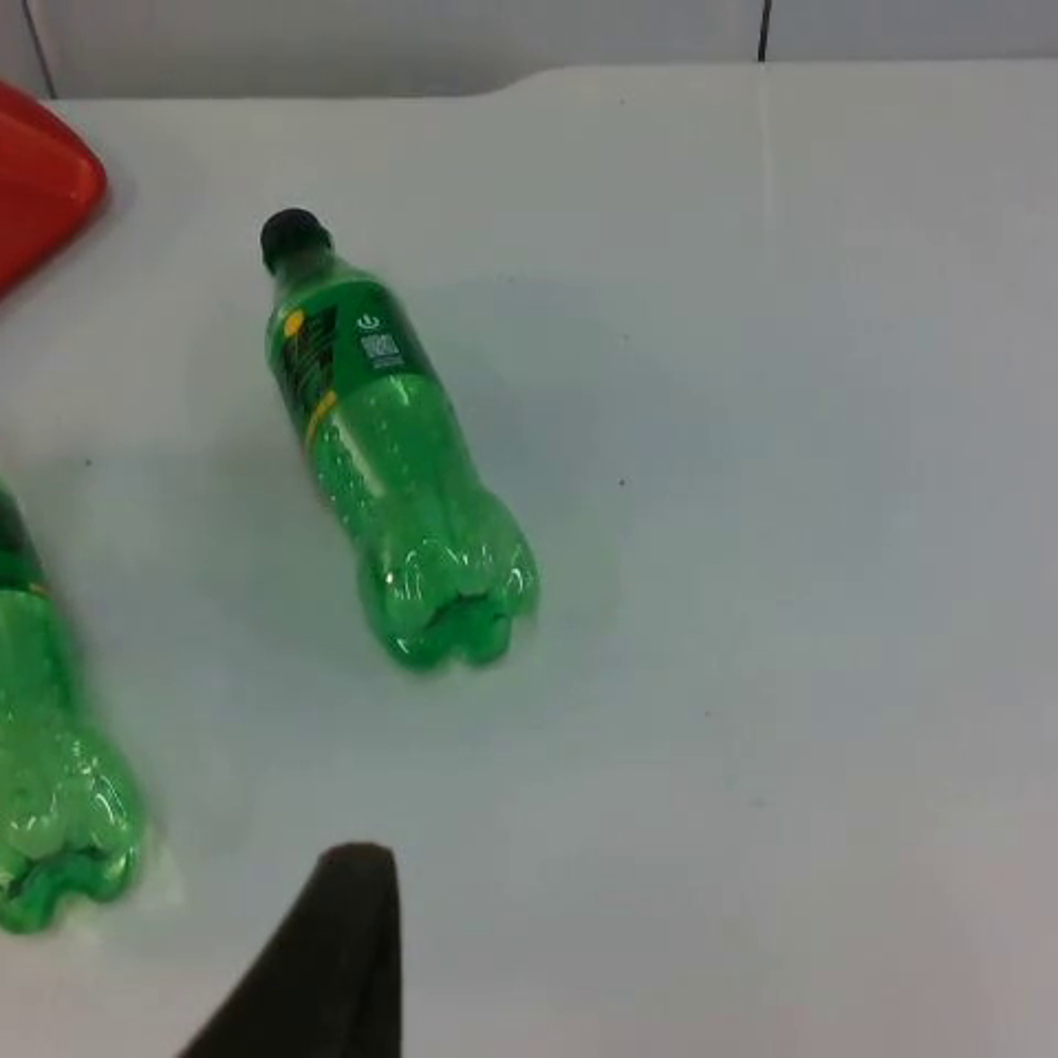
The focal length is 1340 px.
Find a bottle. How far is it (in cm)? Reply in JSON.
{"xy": [446, 574], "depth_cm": 44.8}
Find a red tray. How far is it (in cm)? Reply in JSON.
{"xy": [9, 181], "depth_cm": 67.2}
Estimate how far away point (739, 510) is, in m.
0.512
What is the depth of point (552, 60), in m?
0.728
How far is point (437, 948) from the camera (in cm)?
40.5
